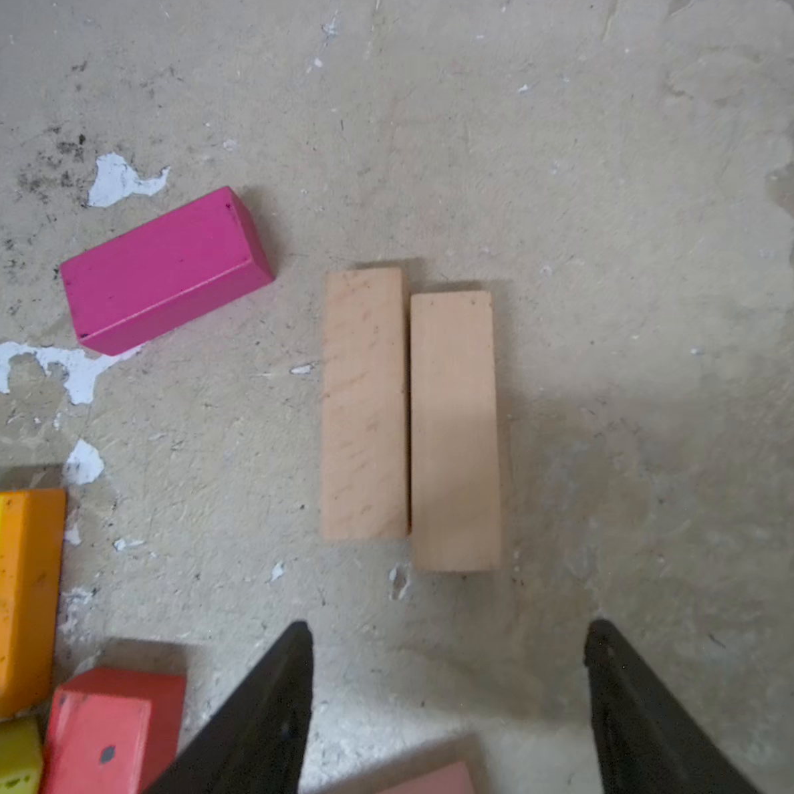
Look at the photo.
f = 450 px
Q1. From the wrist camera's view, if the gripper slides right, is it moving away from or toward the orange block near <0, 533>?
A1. Away from.

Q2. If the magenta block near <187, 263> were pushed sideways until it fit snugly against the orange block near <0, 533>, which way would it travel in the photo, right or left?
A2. Left.

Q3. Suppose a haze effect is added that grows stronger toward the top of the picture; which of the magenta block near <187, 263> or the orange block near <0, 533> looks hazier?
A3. The magenta block.

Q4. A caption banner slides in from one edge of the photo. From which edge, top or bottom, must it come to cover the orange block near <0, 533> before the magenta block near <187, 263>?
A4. Bottom.

